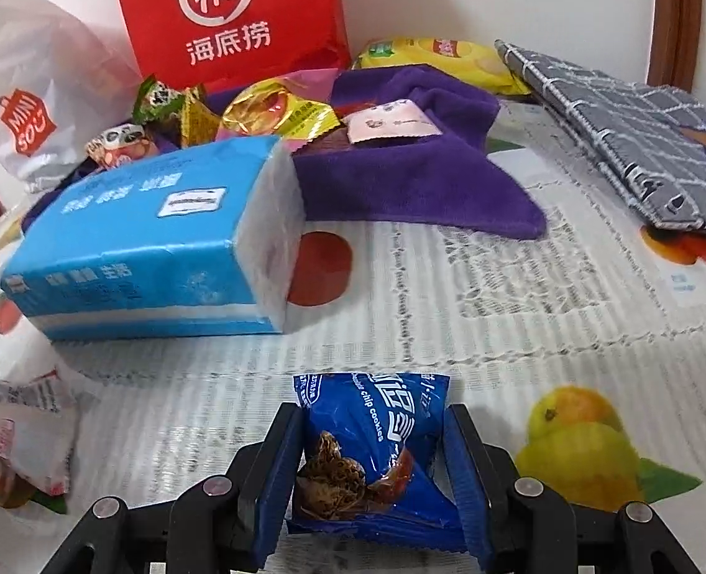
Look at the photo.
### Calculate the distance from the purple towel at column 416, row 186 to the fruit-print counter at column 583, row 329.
Roughly 108 mm in a straight line.

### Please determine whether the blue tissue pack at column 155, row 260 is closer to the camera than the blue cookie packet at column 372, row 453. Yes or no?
No

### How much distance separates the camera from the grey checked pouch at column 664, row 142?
Depth: 229 mm.

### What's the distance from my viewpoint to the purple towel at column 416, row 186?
Approximately 191 mm.

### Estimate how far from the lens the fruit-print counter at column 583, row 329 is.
139 mm, roughly.

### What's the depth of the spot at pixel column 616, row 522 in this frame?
It's about 56 mm away.

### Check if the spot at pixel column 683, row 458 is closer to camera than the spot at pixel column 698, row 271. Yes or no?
Yes

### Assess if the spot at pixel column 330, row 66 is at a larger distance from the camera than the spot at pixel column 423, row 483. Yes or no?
Yes

